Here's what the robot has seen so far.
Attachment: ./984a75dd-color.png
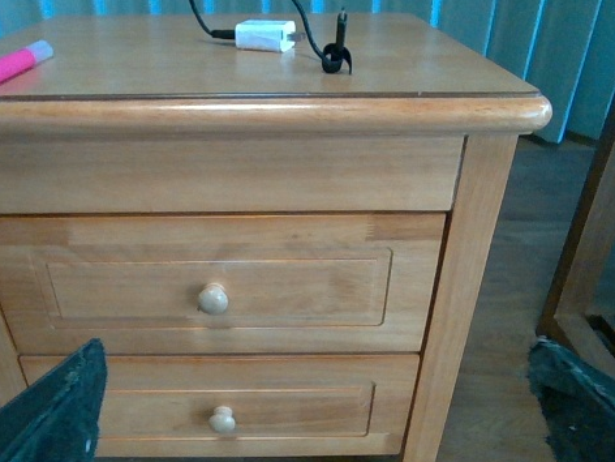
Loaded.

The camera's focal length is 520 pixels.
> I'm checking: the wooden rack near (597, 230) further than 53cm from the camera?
yes
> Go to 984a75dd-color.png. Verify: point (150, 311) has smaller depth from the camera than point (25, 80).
no
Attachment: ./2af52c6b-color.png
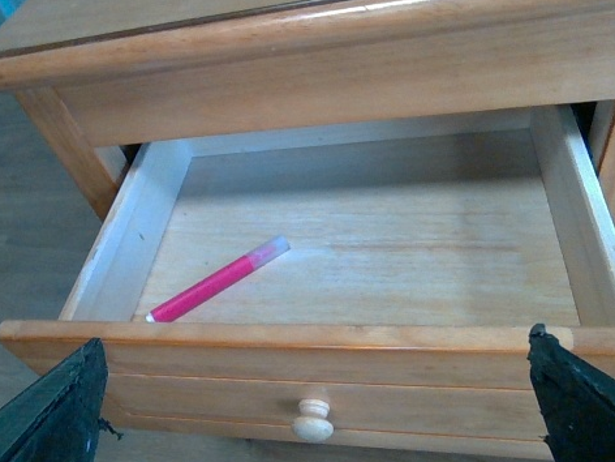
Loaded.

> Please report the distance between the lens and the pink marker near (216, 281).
approximately 41.6cm
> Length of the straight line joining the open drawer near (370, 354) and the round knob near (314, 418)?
approximately 6.6cm
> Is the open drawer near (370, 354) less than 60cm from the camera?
yes
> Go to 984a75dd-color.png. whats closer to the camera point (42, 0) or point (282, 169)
point (282, 169)
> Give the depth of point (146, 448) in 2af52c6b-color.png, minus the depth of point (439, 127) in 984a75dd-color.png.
30.2cm
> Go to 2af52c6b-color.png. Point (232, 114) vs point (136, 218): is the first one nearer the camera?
yes
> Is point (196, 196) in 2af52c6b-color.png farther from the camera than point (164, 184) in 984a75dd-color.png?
yes
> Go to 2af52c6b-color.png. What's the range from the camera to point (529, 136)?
approximately 46.5cm
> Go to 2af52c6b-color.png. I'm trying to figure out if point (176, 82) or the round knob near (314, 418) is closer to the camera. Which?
the round knob near (314, 418)
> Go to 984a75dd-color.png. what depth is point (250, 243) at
approximately 41.0cm
